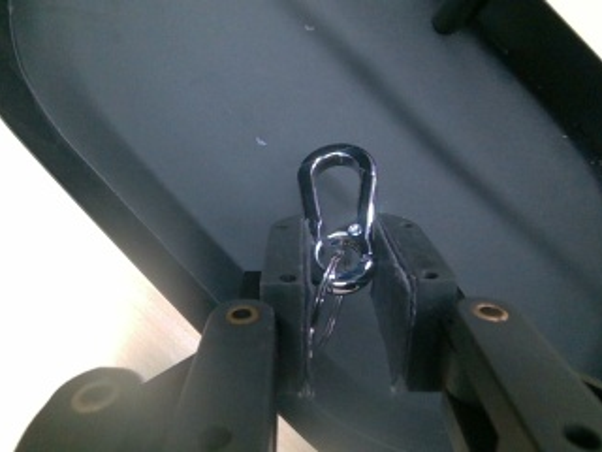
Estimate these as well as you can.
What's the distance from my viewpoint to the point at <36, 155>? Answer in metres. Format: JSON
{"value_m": 0.135}

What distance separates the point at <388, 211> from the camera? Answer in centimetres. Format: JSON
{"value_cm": 16.0}

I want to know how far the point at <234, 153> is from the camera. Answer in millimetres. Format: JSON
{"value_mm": 160}

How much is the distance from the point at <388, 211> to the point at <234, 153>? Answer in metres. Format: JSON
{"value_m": 0.064}

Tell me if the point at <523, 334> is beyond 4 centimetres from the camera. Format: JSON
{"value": true}

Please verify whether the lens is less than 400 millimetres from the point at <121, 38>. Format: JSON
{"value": true}

